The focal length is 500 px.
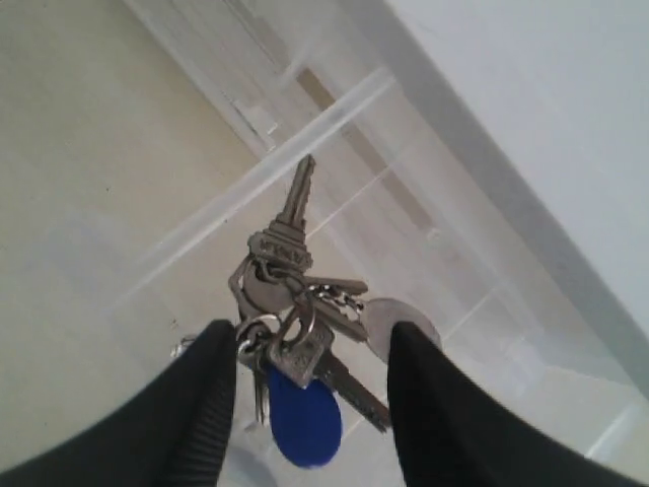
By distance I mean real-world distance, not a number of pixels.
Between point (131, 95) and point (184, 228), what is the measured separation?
0.311 feet

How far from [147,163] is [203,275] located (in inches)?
3.25

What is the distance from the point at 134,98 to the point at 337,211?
15.7 cm

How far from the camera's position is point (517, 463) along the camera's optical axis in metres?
0.065

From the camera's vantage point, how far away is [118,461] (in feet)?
0.207

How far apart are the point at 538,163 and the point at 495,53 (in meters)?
0.032

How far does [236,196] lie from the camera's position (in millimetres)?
349

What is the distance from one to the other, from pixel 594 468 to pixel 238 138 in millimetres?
317

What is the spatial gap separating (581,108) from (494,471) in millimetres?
117

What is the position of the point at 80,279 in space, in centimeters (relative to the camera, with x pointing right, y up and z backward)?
(-15.0, -3.5, -31.1)

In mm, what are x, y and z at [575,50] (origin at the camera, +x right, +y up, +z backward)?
(75, 51, -149)

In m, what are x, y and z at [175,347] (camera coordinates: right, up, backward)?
(-0.094, -0.080, -0.321)

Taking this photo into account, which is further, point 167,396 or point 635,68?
point 635,68

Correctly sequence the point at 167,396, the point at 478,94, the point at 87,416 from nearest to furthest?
1. the point at 167,396
2. the point at 478,94
3. the point at 87,416

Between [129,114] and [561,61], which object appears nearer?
[561,61]

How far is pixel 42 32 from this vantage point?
32.2 cm

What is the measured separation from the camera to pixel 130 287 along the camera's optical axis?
12.60 inches

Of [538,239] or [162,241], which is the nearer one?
[538,239]

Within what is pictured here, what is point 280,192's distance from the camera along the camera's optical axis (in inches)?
14.14

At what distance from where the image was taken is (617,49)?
155 mm

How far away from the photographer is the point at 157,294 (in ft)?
1.064

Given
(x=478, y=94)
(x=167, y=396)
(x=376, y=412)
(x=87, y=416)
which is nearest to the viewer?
(x=167, y=396)

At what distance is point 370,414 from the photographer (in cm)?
19.9
